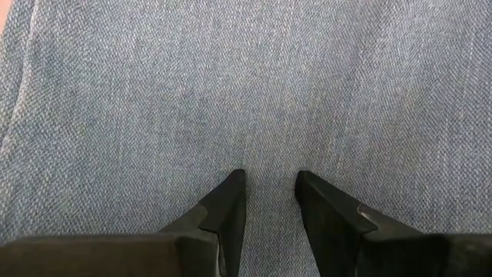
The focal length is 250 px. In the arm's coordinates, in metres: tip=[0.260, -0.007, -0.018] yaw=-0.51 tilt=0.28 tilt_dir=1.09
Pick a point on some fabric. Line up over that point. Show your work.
Fabric: at (166, 92)
Going straight down, the gripper lands at: (271, 184)
Gap right in the picture: about -0.045 m
Gap up in the picture: about 0.039 m
Picture right, in the arm's axes = (cos(yaw), sin(yaw)) = (cos(-0.51), sin(-0.51)) = (0.873, -0.488)
Picture up, in the arm's axes = (-sin(yaw), cos(yaw)) = (0.488, 0.873)
Move = gap right * picture right + gap up * picture up = -0.045 * (0.873, -0.488) + 0.039 * (0.488, 0.873) = (-0.020, 0.056) m
New position = tip + move = (0.260, -0.007) + (-0.020, 0.056) = (0.240, 0.049) m
Distance to move = sqrt((-0.020)^2 + 0.056^2) = 0.059 m
Lined up to begin with (within 0.02 m)? 0.059 >= 0.02, so no
